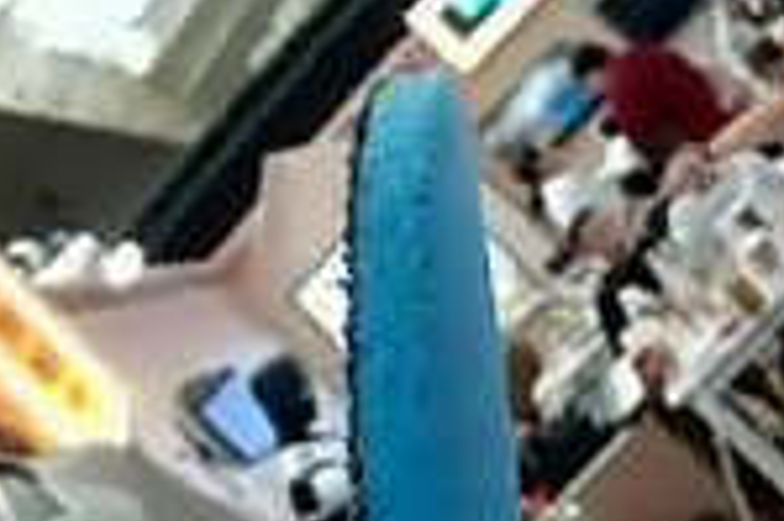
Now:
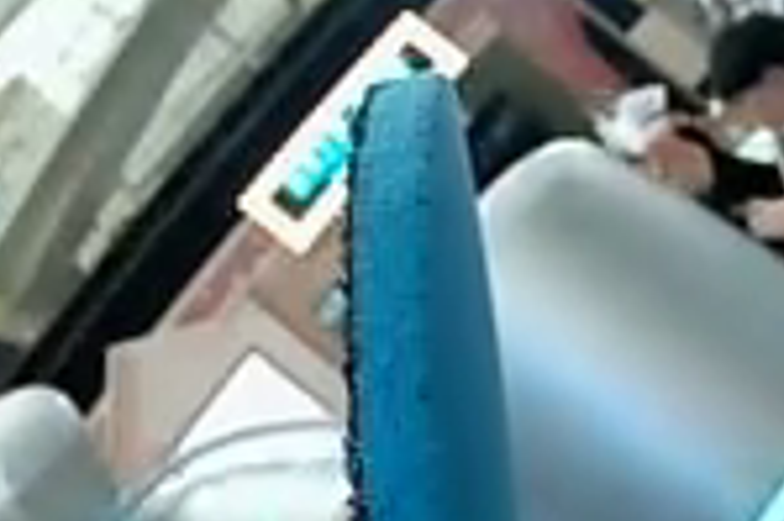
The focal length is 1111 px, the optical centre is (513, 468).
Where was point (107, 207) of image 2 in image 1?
[282, 12]
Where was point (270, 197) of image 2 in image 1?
[438, 14]
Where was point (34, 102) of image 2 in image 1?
out of view
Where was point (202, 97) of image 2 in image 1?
out of view
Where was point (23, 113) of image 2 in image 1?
out of view
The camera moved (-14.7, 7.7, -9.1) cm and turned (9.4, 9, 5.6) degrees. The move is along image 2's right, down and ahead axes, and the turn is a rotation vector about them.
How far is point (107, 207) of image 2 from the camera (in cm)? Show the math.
Same point in image 1: (282, 12)
Lens distortion: too large to triangulate
Depth by eye ≈ 729.8 cm
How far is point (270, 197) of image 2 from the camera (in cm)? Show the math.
Same point in image 1: (438, 14)
Lens distortion: too large to triangulate
Depth by eye ≈ 737.0 cm
